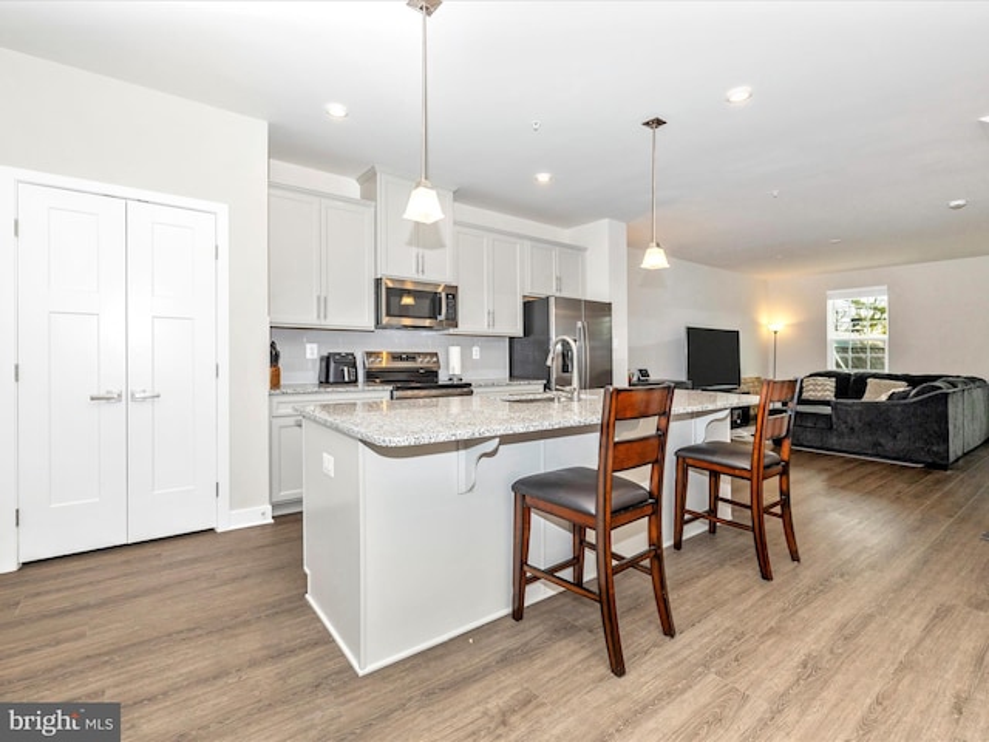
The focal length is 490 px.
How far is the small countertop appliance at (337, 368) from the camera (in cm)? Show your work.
Edge pixels: (318, 368), (357, 368)
Physical span ≈ 31.8 cm
Span in the image = 357 − 318 = 39 px
Distance from the camera = focal length × physical span ÷ span in the image = 490 × 31.8 ÷ 39 = 399.5 cm
